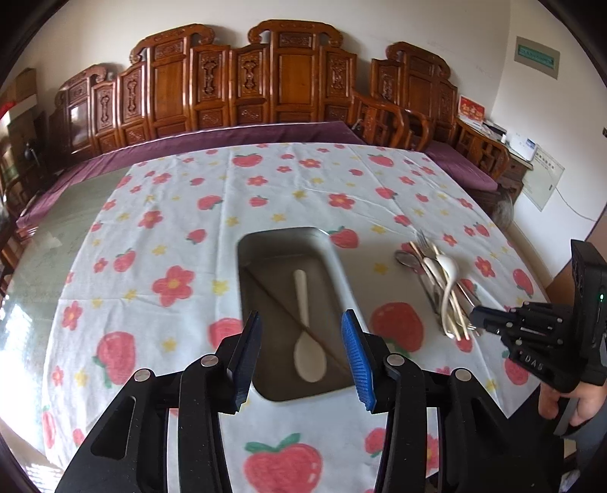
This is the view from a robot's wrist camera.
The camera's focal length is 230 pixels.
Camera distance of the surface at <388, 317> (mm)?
292 millimeters

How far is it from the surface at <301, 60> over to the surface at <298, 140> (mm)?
554 millimeters

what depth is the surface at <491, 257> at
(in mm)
393 millimeters

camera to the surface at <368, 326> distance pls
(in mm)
283 millimeters

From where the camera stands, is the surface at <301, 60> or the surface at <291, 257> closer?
The surface at <291, 257>

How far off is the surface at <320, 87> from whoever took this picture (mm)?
1031 millimeters

